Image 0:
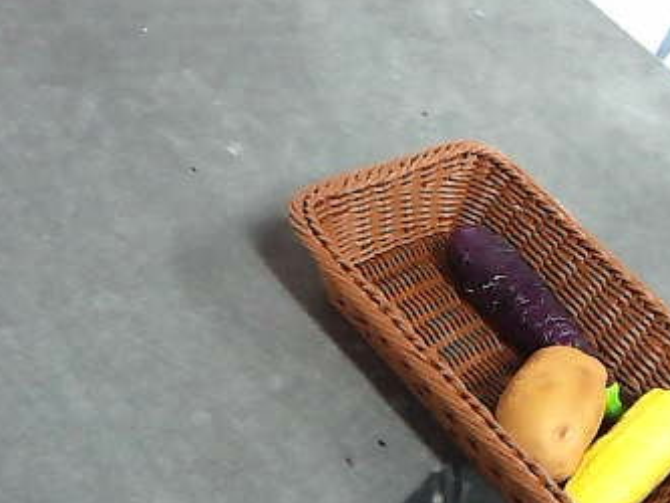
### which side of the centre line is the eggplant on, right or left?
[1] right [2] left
1

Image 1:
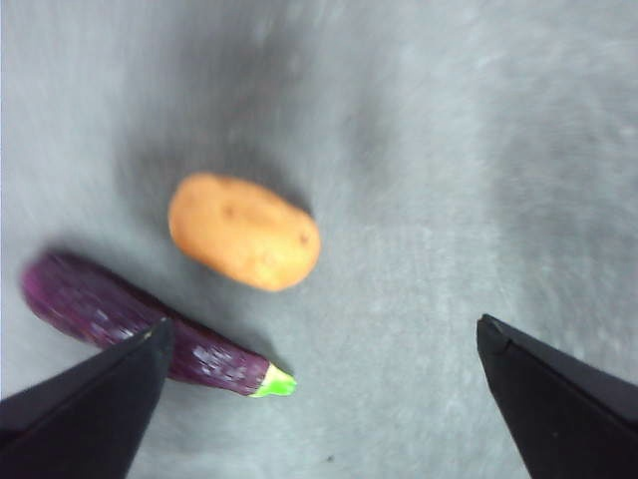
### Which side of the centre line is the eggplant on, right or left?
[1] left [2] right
1

